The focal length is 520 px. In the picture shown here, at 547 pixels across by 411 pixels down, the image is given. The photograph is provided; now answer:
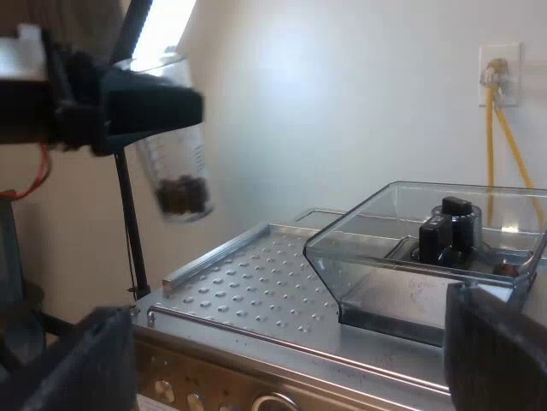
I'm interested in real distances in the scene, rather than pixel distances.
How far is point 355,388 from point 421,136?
0.941 meters

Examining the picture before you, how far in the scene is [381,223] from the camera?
0.419 meters

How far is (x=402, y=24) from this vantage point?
3.670ft

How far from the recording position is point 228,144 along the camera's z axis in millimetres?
1493

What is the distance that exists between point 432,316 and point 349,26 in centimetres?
100.1

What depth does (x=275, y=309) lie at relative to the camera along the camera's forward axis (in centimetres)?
38.6

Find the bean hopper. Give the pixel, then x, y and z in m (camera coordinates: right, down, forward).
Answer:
(427, 248), at (0.100, 0.023, 0.358)

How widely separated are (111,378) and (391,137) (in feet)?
3.768

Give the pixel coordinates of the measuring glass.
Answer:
(175, 163)

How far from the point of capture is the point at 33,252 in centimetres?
239.4

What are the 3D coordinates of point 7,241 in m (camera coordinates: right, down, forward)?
(-0.765, 0.072, 1.470)

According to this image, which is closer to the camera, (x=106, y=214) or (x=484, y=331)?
(x=484, y=331)

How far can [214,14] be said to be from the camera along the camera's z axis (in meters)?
1.396

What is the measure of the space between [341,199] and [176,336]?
0.980m

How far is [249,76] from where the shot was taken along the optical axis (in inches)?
54.61

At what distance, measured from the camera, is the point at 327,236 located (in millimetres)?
356

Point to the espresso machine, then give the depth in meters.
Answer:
(256,291), 0.418 meters

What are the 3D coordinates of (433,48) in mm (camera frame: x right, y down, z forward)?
(317, -347, 1095)

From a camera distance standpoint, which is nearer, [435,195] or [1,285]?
[435,195]

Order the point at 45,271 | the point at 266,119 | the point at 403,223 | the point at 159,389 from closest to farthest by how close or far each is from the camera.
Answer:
the point at 159,389
the point at 403,223
the point at 266,119
the point at 45,271
